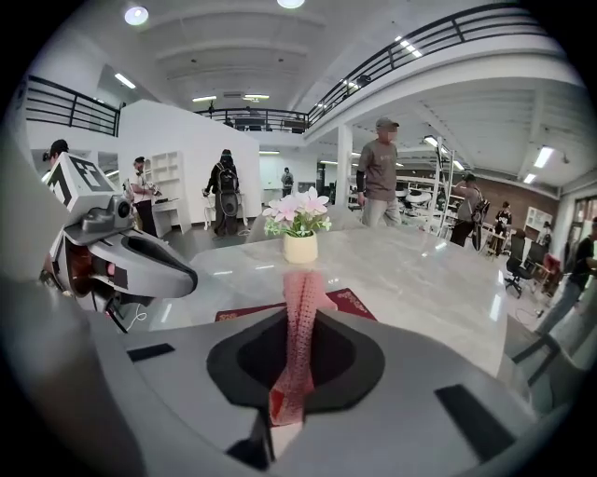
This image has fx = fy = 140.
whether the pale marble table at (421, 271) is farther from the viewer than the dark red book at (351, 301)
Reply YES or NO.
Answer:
YES.
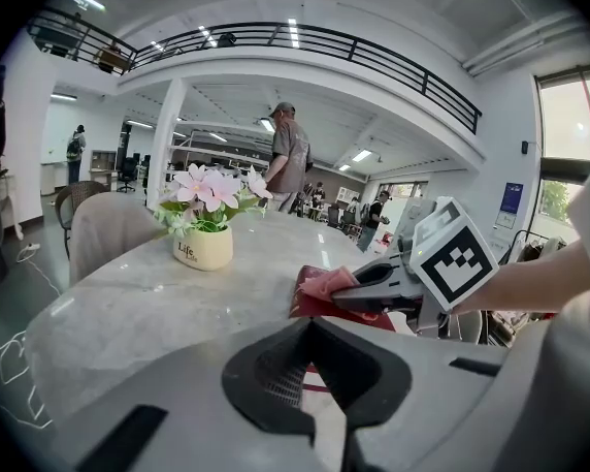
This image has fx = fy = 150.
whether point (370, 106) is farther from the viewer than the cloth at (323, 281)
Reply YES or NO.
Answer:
YES.
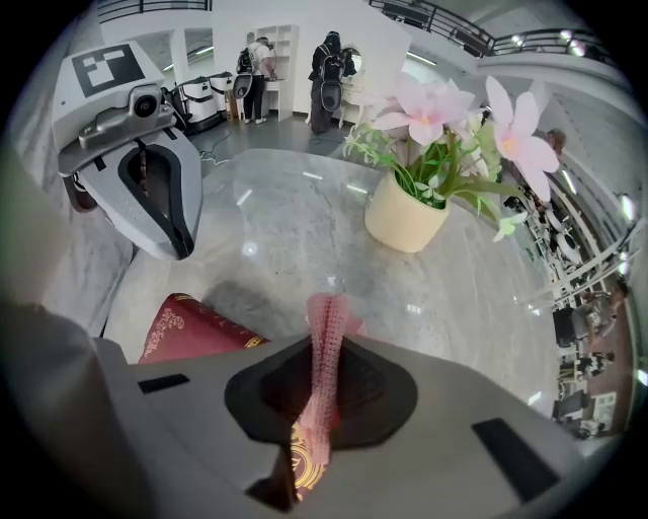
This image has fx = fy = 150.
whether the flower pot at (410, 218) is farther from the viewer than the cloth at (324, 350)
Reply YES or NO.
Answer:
YES.
